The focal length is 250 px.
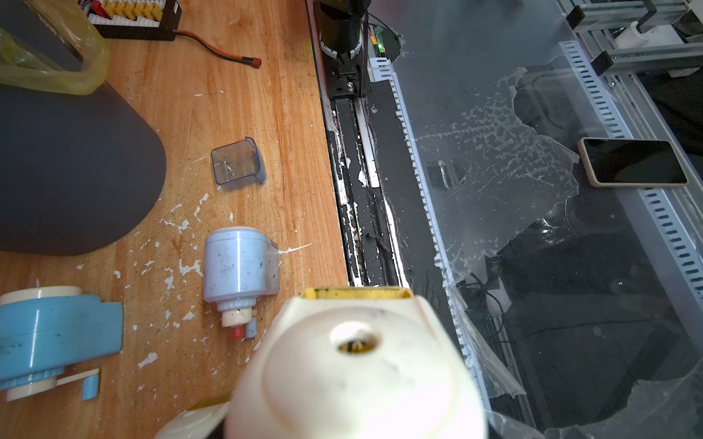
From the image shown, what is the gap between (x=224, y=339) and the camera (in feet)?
0.914

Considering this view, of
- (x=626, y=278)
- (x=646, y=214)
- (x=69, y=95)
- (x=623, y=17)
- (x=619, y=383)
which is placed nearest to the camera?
(x=69, y=95)

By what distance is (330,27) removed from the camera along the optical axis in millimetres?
364

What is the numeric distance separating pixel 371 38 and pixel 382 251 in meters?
0.352

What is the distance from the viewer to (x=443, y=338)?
0.205ft

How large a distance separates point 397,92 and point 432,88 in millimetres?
59

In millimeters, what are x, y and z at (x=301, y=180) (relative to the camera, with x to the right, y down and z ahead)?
(-76, -42, 343)

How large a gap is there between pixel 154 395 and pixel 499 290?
0.410 meters

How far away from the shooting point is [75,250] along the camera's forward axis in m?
0.280

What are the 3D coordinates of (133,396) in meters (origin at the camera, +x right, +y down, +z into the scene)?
(-0.233, 0.180, 0.257)

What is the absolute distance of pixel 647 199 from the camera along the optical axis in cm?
37.6

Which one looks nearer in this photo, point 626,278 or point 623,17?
point 626,278

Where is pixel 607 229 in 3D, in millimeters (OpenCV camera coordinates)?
(363, 23, 355)

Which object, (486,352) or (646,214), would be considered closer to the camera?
(486,352)

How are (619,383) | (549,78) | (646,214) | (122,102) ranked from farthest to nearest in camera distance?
(549,78) → (646,214) → (619,383) → (122,102)

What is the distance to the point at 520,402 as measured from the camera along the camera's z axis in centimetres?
28.0

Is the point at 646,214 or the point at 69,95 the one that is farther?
the point at 646,214

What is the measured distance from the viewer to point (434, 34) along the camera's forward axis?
17.53 inches

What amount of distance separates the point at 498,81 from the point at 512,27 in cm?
13.6

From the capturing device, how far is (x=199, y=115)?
0.362 metres

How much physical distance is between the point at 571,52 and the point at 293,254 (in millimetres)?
604

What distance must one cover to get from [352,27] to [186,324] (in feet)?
1.410

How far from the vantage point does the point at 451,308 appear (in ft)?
1.004
